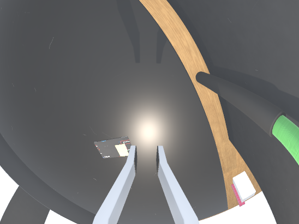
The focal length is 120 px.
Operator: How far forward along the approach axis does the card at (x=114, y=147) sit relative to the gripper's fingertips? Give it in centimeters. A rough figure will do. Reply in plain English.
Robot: Around 10 cm to go.
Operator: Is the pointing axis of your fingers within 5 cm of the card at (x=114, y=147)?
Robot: No
